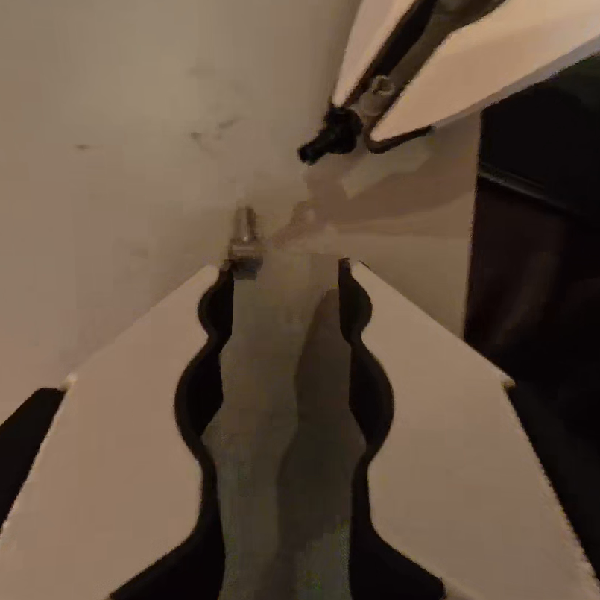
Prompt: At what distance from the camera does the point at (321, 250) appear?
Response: About 16.6 centimeters.

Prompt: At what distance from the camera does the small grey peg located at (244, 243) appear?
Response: About 15.6 centimeters.

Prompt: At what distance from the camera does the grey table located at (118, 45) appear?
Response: About 16.0 centimeters.

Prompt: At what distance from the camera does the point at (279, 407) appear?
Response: About 15.6 centimeters.

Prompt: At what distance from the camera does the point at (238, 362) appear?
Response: About 15.5 centimeters.

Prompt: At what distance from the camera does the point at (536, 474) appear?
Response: About 7.9 centimeters.

